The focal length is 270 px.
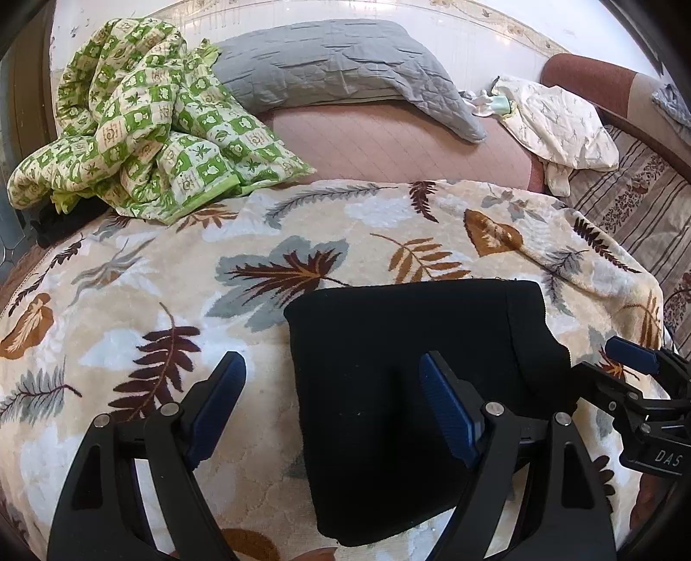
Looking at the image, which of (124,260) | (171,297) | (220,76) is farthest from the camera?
(220,76)

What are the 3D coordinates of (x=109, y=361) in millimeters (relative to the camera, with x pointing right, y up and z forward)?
(-183, -66, 155)

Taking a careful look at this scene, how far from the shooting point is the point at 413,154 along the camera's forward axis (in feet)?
1.592

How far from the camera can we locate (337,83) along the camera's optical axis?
38.7 cm

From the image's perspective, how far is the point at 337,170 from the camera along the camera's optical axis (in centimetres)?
49.8

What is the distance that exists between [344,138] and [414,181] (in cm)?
17.0

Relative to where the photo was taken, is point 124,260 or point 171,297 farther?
point 124,260

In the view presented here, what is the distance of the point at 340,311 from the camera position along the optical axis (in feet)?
0.527

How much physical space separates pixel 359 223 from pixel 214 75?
42.5 centimetres

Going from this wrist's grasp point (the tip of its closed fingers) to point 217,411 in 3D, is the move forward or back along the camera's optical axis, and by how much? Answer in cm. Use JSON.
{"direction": "back", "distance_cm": 5.0}

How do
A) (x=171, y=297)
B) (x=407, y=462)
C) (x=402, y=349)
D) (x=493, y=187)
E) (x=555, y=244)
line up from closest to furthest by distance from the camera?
1. (x=407, y=462)
2. (x=402, y=349)
3. (x=171, y=297)
4. (x=555, y=244)
5. (x=493, y=187)

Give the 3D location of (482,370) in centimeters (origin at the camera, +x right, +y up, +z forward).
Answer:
(9.4, -5.6, 14.2)

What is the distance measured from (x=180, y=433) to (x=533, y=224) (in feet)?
1.794

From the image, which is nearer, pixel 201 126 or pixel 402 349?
pixel 402 349

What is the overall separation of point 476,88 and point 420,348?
903 millimetres

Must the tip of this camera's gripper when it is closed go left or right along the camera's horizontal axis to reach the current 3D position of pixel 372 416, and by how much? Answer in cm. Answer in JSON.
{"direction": "right", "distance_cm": 2.1}

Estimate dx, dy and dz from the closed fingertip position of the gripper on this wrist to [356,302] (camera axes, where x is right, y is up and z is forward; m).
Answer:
(0.016, 0.022, 0.034)

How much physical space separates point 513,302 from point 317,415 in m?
0.157

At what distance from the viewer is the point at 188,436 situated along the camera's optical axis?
0.061m

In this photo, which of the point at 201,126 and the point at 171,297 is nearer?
the point at 171,297

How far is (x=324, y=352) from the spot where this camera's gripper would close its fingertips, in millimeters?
15

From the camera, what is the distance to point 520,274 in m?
0.284

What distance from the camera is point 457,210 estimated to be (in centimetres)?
37.8

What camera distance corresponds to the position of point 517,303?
0.537ft

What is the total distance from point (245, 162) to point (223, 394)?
40.0 centimetres

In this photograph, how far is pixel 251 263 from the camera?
28.3 centimetres

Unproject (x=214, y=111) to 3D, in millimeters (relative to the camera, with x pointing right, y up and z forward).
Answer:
(-200, 291, 356)
